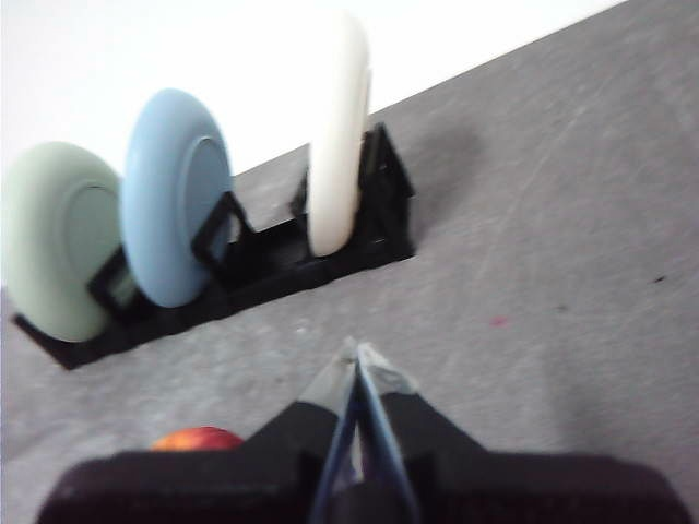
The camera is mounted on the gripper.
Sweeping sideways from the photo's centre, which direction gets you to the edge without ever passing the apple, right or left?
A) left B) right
B
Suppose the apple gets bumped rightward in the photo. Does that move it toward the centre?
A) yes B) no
A
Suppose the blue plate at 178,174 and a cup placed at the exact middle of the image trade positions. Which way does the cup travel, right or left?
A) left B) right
A
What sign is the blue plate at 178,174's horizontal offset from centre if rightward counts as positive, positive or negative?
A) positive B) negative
B
